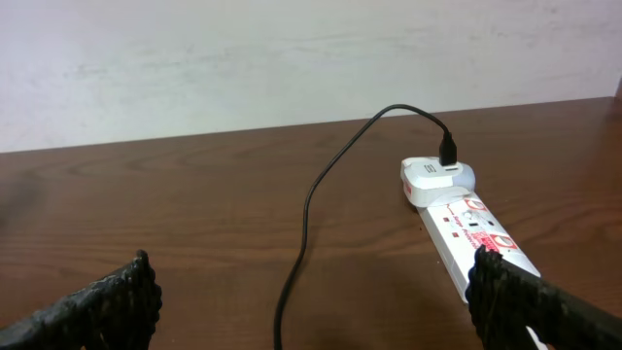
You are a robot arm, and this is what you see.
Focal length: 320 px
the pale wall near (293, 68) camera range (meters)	0.57
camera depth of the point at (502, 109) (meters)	0.58
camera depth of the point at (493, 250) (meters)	0.28
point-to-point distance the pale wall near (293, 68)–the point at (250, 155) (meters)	0.18
